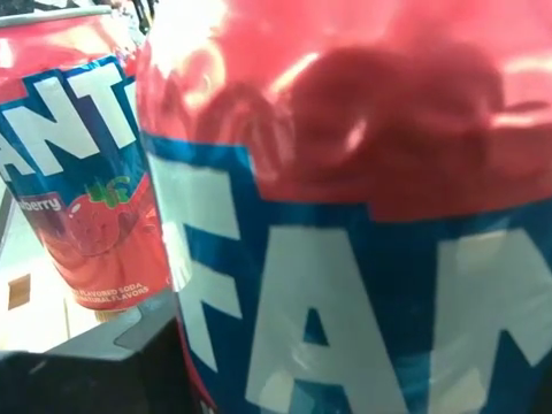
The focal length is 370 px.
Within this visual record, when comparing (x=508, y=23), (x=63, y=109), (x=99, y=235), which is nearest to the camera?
(x=508, y=23)

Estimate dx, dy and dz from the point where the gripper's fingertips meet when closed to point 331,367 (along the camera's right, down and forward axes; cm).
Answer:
(-1.1, 0.4, -5.4)

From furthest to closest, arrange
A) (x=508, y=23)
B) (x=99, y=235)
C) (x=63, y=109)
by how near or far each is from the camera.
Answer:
(x=99, y=235)
(x=63, y=109)
(x=508, y=23)

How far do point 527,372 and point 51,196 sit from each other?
0.151m

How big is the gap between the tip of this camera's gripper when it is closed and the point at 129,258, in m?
0.094

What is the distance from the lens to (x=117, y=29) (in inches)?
5.58

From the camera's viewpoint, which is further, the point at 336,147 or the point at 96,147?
the point at 96,147

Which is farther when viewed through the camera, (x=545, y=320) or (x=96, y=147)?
(x=96, y=147)

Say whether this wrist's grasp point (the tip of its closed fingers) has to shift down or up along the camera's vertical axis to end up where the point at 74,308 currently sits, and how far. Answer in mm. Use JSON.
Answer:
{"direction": "down", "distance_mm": 29}

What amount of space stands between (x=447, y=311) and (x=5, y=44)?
14.4 cm

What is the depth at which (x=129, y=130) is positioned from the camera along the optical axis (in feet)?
0.466

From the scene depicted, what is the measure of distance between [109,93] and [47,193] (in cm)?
4.3

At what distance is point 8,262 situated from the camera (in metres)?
2.177

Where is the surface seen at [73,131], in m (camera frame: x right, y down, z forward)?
(-0.068, -0.025, 0.131)

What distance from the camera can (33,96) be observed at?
0.124 m

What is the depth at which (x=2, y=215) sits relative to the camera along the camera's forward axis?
271.4 cm

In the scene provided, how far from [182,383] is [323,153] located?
0.051 meters

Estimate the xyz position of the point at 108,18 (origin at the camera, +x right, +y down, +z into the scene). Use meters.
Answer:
(-0.060, -0.068, 0.139)

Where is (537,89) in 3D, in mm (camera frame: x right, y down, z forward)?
(33, -15, 44)

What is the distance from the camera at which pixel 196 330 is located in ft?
0.214

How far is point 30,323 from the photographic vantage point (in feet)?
0.605

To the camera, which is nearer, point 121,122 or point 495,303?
point 495,303

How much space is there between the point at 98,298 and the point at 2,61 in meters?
0.095

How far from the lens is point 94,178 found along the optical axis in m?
0.141

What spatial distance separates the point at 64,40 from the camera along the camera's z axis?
12.5 centimetres

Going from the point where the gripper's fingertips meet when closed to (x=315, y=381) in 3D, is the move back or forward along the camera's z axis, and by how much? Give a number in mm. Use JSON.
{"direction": "back", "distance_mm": 52}
